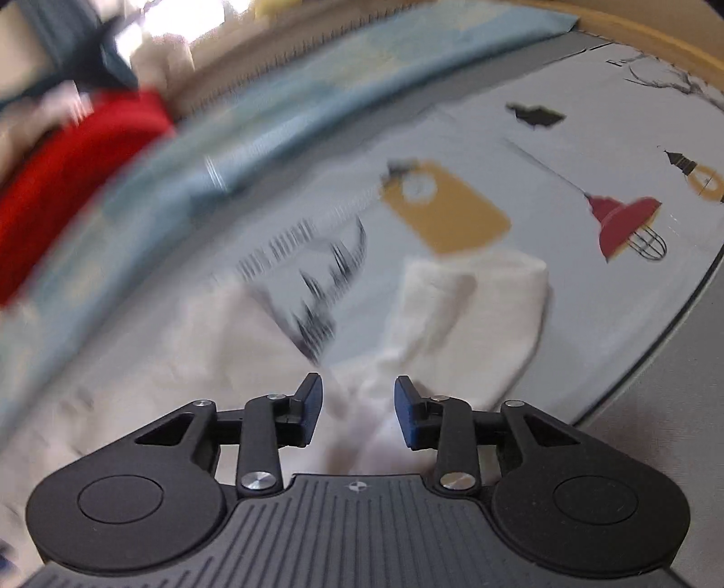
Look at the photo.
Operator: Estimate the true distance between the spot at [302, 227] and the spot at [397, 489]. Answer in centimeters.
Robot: 27.7 centimeters
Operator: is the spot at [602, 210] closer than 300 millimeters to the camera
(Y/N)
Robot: Y
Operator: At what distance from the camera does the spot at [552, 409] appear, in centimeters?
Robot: 14.8 centimeters
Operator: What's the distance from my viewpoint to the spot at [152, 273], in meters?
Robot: 0.388 meters
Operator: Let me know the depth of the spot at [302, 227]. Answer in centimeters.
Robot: 30.6 centimeters
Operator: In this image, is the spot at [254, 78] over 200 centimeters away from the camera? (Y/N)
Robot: N
